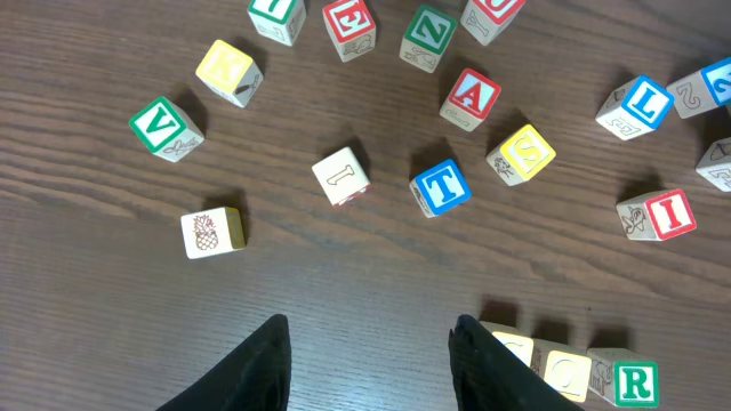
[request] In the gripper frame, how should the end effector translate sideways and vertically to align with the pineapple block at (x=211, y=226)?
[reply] The in-plane displacement from the gripper axis to the pineapple block at (x=211, y=226) amounts to 0.104 metres to the left and 0.049 metres down.
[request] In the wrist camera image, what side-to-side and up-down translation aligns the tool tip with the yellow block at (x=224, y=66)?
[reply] It needs 0.099 metres to the left and 0.046 metres up.
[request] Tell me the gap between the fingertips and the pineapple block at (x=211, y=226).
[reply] Close to 0.185 metres.
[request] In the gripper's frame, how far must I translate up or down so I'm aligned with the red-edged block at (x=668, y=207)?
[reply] The up/down offset of the red-edged block at (x=668, y=207) from the tool axis, in the gripper's own frame, is 0.041 metres down.
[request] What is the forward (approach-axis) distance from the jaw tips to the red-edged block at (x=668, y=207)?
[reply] Around 0.160 metres to go.
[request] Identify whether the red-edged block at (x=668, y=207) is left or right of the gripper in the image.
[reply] Looks like right.
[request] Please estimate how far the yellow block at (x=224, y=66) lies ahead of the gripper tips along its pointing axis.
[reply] Roughly 0.202 metres.
